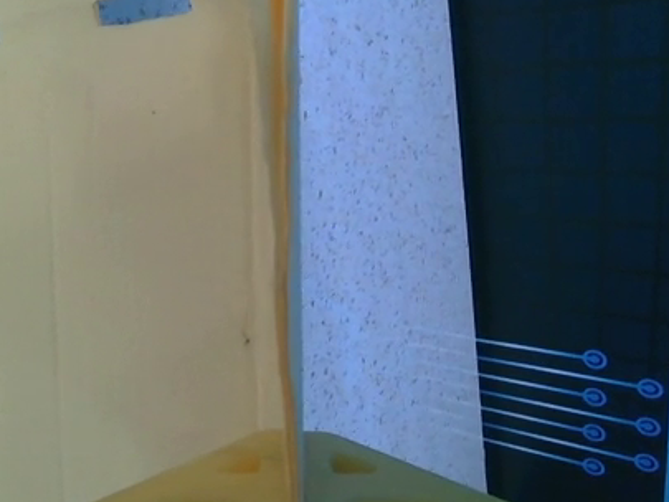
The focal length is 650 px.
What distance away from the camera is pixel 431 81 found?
0.41 meters

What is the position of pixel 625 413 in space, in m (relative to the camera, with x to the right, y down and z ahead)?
(0.229, 0.128, 0.534)

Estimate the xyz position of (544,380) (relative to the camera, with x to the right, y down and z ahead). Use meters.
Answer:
(0.173, 0.107, 0.556)

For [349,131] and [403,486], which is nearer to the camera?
[403,486]

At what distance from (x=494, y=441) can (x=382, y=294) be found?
0.30 m

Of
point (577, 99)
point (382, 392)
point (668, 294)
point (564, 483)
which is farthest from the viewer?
point (564, 483)

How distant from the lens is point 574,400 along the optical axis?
552 mm

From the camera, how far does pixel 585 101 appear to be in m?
0.44

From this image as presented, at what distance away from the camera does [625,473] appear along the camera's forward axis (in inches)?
22.01

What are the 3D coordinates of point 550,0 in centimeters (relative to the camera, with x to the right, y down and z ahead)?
(13.9, -16.2, 42.0)

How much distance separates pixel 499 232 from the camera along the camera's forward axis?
0.51 metres

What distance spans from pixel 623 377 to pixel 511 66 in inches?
10.07

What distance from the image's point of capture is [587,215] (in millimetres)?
475

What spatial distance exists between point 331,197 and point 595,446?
37.4cm

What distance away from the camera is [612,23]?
0.41m

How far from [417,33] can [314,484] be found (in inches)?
14.08

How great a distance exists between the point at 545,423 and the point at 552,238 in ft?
0.58

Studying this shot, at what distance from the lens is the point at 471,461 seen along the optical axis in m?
0.57

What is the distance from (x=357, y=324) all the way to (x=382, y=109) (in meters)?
0.12

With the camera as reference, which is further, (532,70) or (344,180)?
(532,70)

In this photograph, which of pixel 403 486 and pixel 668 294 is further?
pixel 668 294

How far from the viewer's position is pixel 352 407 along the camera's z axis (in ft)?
1.20

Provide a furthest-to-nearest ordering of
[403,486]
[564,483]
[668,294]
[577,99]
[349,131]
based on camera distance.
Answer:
[564,483]
[668,294]
[577,99]
[349,131]
[403,486]
